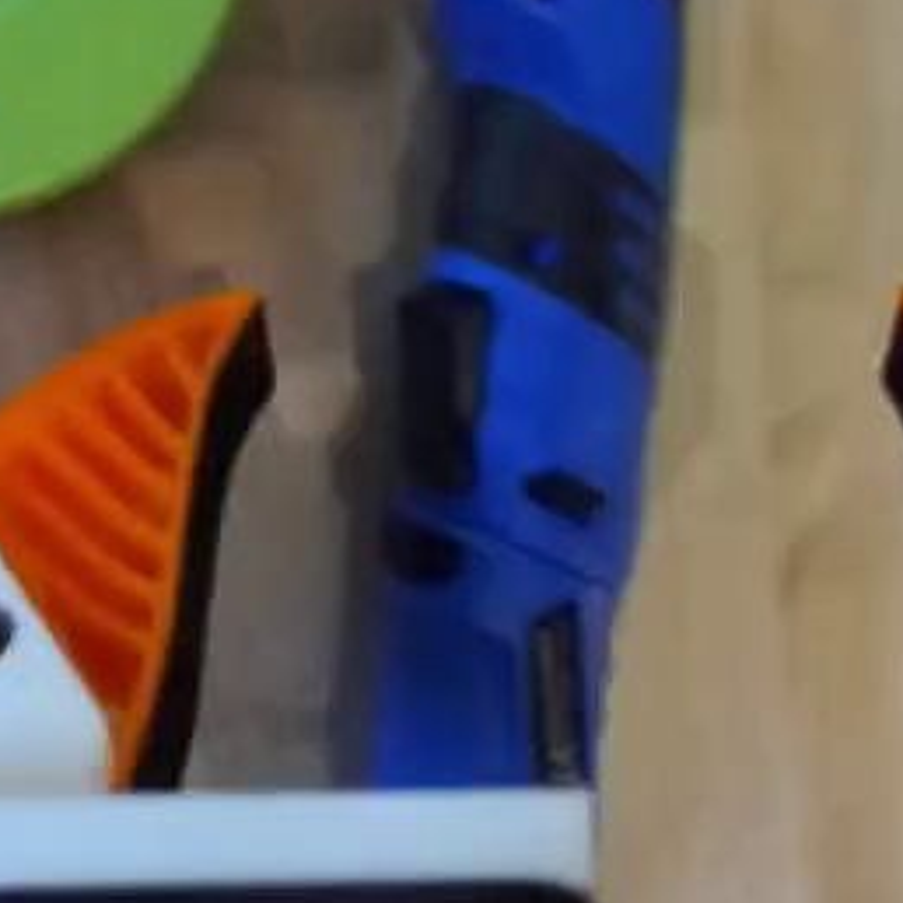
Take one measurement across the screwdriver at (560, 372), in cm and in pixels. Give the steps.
Actual size ≈ 4.5 cm
Endpoints: (396, 353), (653, 384)
Size in pixels = sqrt((653 - 396)^2 + (384 - 353)^2) = 259 px
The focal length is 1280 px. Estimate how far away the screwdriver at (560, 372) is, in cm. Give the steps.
Distance from the camera = focal length * actual size / size in pixels = 1280 * 4.5 / 259 = 22.2 cm
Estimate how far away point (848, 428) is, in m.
0.321
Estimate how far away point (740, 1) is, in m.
0.262
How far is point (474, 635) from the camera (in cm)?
22.8
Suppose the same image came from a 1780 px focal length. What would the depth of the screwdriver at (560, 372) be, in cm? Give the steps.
Distance from the camera = focal length * actual size / size in pixels = 1780 * 4.5 / 259 = 30.9 cm
